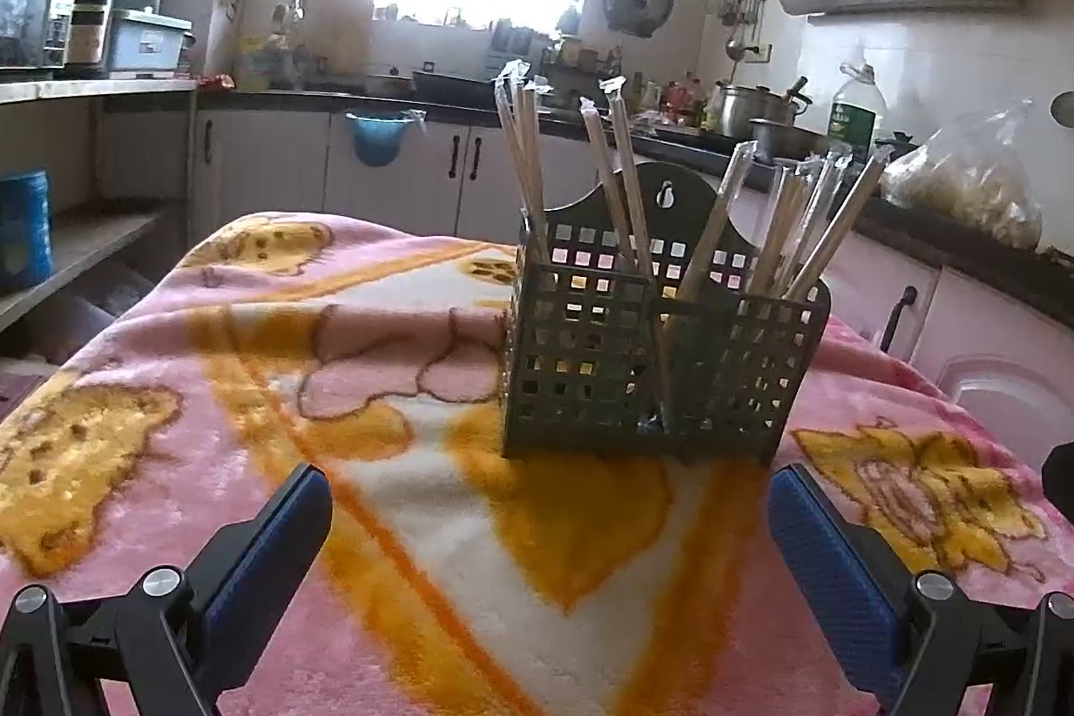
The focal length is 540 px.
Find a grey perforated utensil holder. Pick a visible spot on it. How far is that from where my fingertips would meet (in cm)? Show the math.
Where the fingertips would meet: pixel (544, 466), depth: about 13.1 cm
Grey perforated utensil holder: pixel (583, 323), depth: about 26.7 cm
Ahead = object depth - fingertip depth = 26.7 - 13.1 = 13.6 cm
Right of the fingertips: about 1.9 cm
Down from the fingertips: about -3.6 cm
Straight-line distance = sqrt(ahead^2 + right^2 + down^2) = sqrt(13.6^2 + 1.9^2 + (-3.6)^2) = 14.2 cm
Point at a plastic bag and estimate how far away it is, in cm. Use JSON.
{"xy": [970, 178], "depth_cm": 55.4}
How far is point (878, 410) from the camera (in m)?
0.414
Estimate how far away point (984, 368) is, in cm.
45.6
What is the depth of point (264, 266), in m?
0.489
